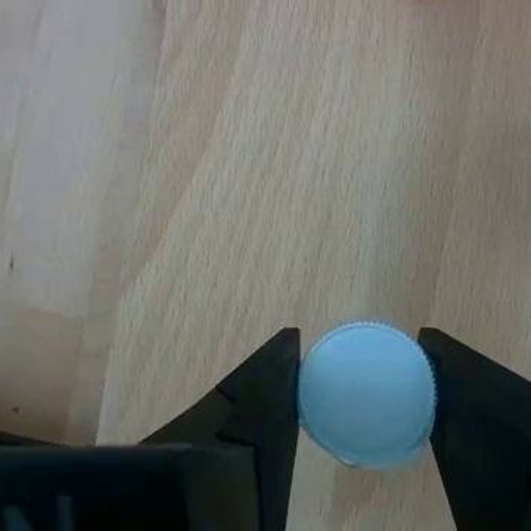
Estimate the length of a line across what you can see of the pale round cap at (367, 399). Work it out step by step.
True span ~ 2.7 cm
Opposite edges: (367, 322), (367, 468)
Apparent span = 468 - 322 = 146 px
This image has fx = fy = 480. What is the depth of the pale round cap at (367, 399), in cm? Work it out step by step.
Depth = focal length * true span / apparent span = 480 * 2.7 / 146 = 8.9 cm
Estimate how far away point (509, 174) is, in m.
0.160
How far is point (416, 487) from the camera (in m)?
0.161
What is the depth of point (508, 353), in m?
0.159
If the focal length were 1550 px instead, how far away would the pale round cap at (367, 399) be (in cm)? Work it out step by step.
Depth = focal length * true span / apparent span = 1550 * 2.7 / 146 = 28.7 cm
